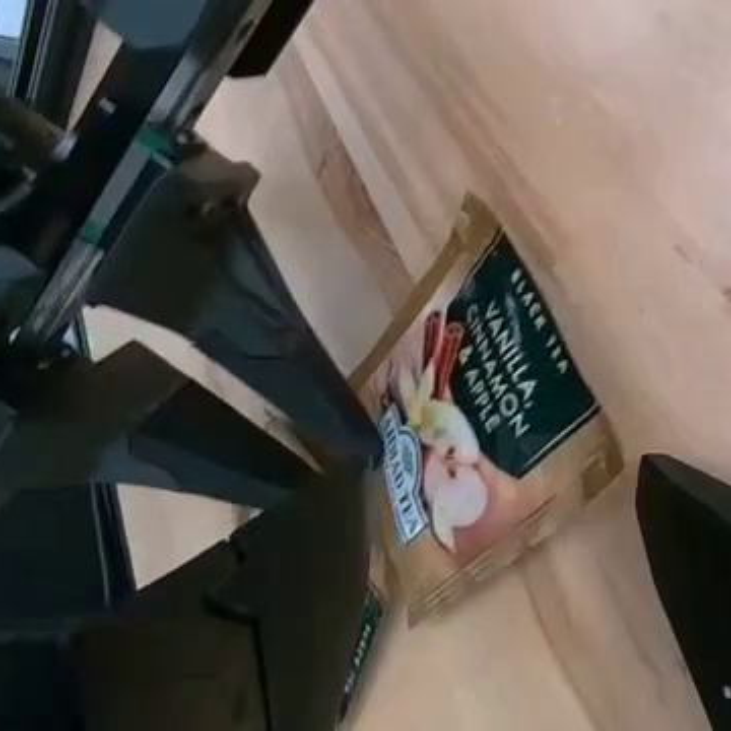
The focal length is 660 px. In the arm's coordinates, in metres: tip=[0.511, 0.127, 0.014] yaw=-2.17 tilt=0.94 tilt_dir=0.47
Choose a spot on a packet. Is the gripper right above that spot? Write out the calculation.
Packet: at (492, 396)
Going straight down, the gripper lands at: (561, 471)
Error right in the picture ≈ -0.016 m
Error up in the picture ≈ 0.012 m
Picture right, in the arm's axes = (cos(yaw), sin(yaw)) = (cos(-2.17), sin(-2.17)) = (-0.564, -0.826)
Picture up, in the arm's axes = (-sin(yaw), cos(yaw)) = (0.826, -0.564)
Move = error right × picture right + error up × picture up = -0.016 × (-0.564, -0.826) + 0.012 × (0.826, -0.564) = (0.019, 0.006) m
New position = tip + move = (0.511, 0.127) + (0.019, 0.006) = (0.530, 0.133) m
Length of the move = √(0.019² + 0.006²) = 0.01992 m
Lined up (within 0.02 m)? 0.01992 < 0.02, so yes
